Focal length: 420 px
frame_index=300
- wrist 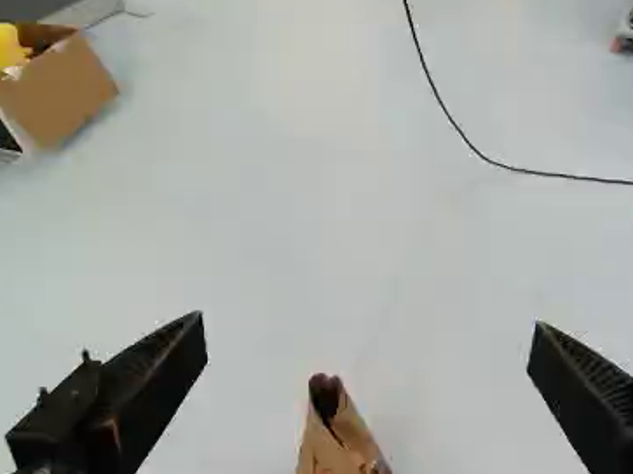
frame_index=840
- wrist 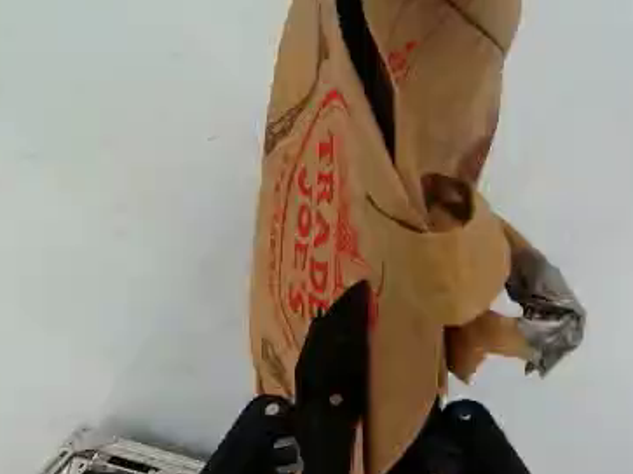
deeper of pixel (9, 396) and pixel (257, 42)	pixel (9, 396)
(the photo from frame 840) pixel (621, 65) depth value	26.1 inches
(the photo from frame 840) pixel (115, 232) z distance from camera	29.5 inches
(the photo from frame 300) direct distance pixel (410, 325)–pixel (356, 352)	6.5 inches
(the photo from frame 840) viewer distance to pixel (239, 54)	27.5 inches
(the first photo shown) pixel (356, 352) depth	42.1 inches
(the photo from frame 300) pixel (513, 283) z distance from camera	45.7 inches
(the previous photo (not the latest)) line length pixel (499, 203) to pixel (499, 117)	21.1 inches
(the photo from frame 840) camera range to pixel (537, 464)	30.5 inches
